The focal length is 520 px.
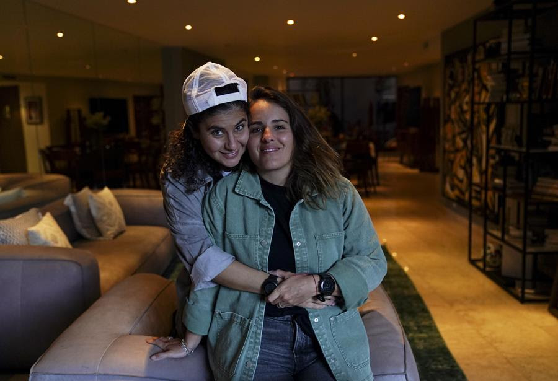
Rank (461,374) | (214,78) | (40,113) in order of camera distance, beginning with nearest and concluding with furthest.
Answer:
(214,78) < (461,374) < (40,113)

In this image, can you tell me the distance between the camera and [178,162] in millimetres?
1668

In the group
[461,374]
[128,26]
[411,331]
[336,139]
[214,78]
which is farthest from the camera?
[336,139]

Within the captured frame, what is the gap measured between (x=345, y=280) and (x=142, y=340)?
78 cm

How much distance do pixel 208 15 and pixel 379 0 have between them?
200 cm

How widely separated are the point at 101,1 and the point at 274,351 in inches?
186

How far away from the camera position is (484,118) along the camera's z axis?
6.20 meters

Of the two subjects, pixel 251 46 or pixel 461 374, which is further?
pixel 251 46

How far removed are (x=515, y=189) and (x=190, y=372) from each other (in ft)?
11.4

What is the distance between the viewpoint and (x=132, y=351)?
68.2 inches

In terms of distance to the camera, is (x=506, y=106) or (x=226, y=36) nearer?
(x=506, y=106)

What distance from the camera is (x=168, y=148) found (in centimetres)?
172

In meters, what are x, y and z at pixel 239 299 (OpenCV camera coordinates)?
(-0.12, 0.34, 1.62)

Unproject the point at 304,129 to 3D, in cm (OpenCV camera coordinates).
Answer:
(8, -20, 169)

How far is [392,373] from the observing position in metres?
1.70

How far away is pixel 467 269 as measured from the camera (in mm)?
4828

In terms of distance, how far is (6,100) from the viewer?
15.8 feet

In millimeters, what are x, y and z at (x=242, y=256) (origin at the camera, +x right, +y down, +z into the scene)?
(-116, 211, 1641)

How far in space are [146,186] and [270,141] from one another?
736 cm

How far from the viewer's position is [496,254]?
464 cm

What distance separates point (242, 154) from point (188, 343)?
0.66 m

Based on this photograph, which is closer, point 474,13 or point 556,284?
point 556,284

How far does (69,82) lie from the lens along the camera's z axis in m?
6.04
